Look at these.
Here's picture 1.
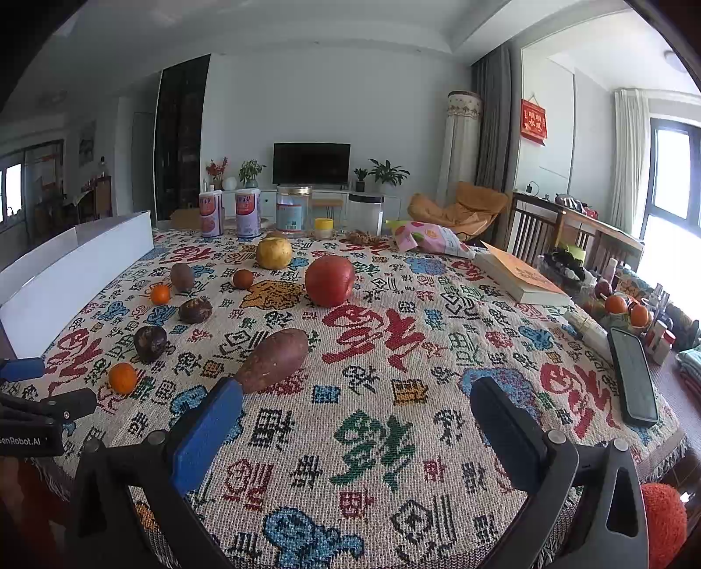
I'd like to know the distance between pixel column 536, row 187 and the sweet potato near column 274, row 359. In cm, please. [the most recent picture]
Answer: 275.9 cm
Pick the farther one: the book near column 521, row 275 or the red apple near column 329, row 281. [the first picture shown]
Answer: the book
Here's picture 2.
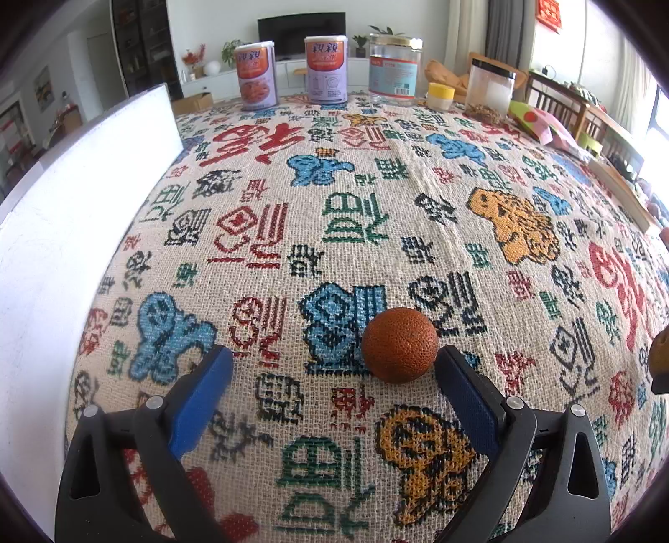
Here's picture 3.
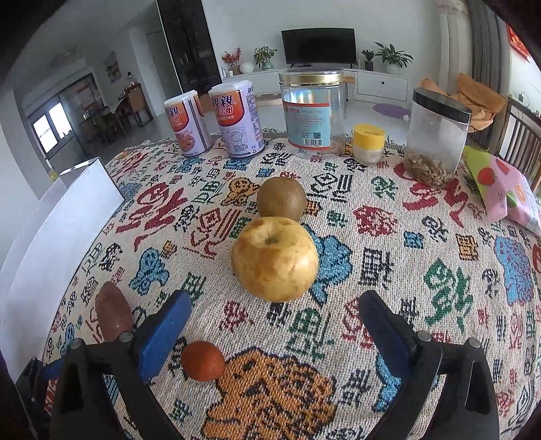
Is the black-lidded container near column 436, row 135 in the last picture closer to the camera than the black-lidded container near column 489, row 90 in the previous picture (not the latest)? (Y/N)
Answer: Y
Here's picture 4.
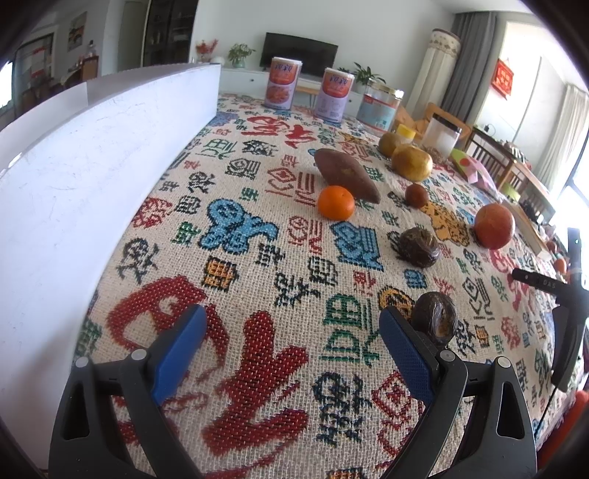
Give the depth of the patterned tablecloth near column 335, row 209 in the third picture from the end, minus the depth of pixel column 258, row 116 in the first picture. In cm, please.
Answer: -224.5 cm
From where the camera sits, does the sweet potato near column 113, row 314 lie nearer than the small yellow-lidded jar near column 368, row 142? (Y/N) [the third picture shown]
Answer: Y
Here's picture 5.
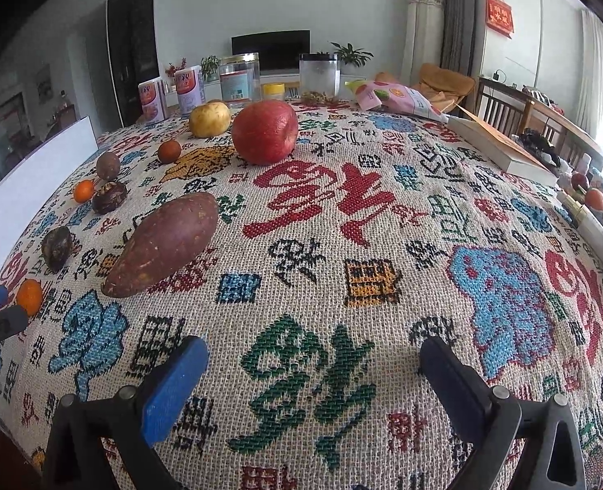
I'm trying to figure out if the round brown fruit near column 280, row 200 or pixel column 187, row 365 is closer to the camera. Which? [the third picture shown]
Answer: pixel column 187, row 365
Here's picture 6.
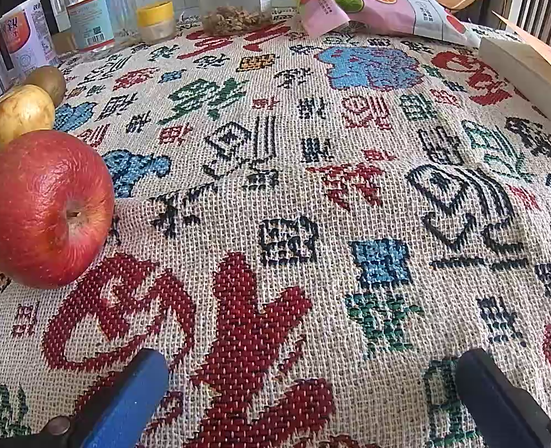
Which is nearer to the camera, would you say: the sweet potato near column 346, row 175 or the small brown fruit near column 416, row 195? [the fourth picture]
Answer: the sweet potato
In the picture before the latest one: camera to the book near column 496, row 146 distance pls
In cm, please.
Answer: 27.9 cm
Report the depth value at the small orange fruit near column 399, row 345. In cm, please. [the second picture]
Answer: 8.9 cm
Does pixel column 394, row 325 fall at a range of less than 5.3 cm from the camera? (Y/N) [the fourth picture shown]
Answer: N
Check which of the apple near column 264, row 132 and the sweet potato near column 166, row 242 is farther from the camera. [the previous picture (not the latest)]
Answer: the apple
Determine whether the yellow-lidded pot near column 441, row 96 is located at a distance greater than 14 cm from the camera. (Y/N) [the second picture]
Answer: Y
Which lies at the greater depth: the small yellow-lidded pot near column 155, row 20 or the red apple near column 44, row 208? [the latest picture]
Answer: the small yellow-lidded pot
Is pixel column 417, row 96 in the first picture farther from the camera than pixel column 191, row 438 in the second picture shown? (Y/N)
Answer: Y
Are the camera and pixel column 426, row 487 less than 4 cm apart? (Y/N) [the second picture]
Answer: N
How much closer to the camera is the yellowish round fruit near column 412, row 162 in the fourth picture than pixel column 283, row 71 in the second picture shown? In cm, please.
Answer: 161.1 cm
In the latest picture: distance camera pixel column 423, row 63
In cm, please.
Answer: 25.6 cm
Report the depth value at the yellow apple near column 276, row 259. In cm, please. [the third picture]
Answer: 13.4 cm
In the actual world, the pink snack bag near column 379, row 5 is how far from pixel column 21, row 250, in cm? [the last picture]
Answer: 34.6 cm
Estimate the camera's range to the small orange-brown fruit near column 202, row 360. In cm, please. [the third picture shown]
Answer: 11.5 cm
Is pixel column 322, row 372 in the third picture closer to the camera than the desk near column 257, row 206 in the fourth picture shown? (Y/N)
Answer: Y
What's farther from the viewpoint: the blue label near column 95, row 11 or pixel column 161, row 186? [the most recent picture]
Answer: the blue label near column 95, row 11
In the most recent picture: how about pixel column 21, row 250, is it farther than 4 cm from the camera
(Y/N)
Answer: Y
